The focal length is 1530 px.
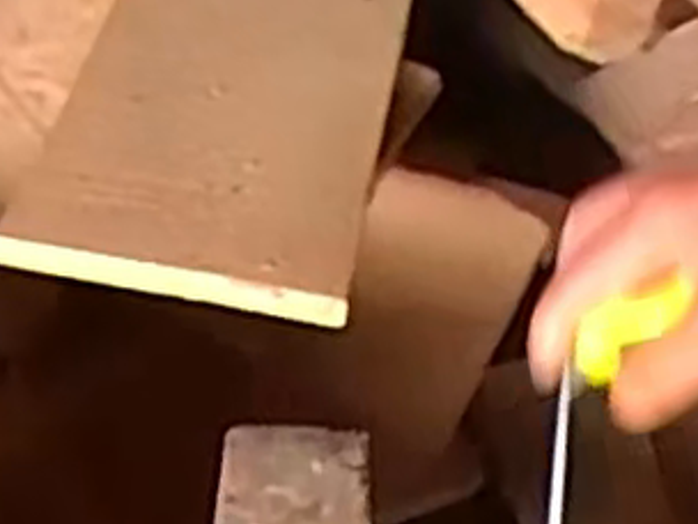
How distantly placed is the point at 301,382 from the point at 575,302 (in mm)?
618

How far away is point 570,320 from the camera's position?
588mm

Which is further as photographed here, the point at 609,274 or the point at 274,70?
the point at 274,70

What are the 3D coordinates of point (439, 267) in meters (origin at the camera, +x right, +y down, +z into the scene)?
(0.068, 0.004, 1.163)

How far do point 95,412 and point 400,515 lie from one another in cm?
28.8

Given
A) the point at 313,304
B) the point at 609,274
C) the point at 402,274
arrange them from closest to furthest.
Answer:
the point at 609,274 → the point at 313,304 → the point at 402,274

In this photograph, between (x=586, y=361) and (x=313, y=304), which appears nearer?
(x=586, y=361)

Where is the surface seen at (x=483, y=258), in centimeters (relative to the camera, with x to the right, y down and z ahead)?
(10.0, -0.3, 116.5)

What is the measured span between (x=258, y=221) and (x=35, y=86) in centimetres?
38.5

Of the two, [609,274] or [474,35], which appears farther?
[474,35]

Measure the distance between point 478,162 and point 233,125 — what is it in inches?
22.13

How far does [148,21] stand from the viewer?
120.6cm

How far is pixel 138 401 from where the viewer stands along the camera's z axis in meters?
1.258

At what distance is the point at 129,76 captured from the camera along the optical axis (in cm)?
112.8

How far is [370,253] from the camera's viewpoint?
115.7 centimetres

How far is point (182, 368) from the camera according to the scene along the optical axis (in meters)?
1.241

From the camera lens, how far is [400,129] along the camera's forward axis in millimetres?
1189

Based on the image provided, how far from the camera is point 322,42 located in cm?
123.9

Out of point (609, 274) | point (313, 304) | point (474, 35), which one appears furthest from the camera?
point (474, 35)

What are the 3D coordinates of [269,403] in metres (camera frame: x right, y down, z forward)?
(-0.065, 0.116, 1.259)

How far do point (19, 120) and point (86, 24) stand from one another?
10.0 cm

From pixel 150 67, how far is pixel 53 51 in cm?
17.5

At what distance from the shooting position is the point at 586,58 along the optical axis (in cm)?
126.6
